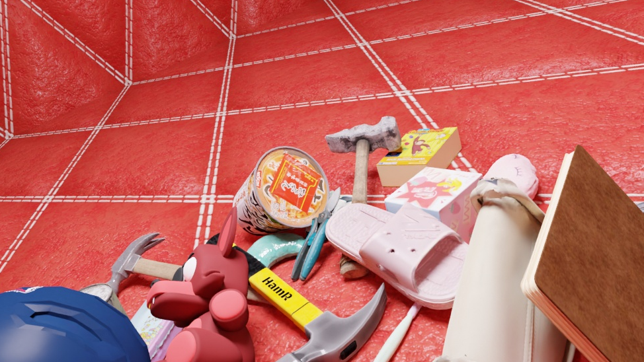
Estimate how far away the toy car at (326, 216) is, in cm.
92.6
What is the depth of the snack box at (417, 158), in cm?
99.3
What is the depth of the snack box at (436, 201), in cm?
79.1
